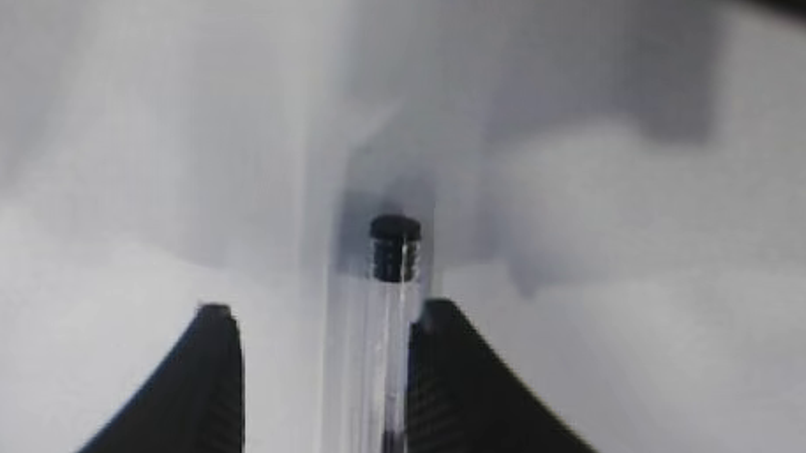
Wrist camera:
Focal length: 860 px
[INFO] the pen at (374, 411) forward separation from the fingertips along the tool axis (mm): 19
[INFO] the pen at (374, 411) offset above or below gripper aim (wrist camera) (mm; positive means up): -32
